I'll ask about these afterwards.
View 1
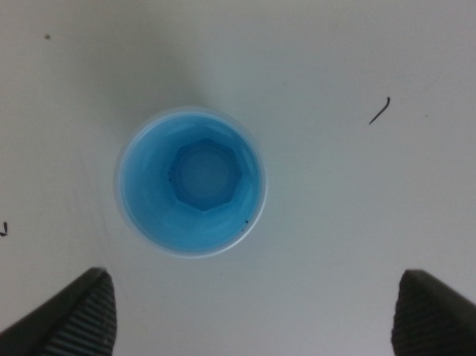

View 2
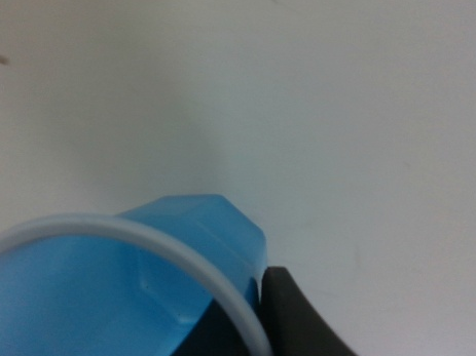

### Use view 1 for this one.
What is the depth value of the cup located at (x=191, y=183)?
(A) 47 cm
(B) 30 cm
(B)

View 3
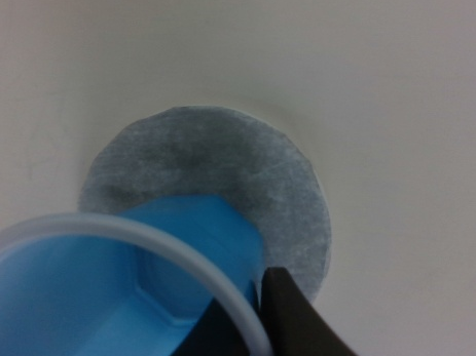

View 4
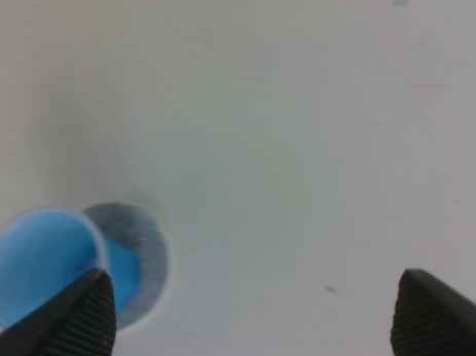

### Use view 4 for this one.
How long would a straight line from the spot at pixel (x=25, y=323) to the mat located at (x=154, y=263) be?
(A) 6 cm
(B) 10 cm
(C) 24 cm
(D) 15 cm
(C)

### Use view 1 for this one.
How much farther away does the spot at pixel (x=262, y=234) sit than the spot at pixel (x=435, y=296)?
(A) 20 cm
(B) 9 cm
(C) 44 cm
(A)

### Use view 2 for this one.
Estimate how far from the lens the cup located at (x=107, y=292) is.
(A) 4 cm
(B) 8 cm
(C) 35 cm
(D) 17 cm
(D)

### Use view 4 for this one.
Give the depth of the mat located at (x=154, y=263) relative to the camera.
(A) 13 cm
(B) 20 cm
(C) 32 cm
(C)

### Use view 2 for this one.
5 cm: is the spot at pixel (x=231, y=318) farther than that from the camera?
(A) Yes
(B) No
(A)

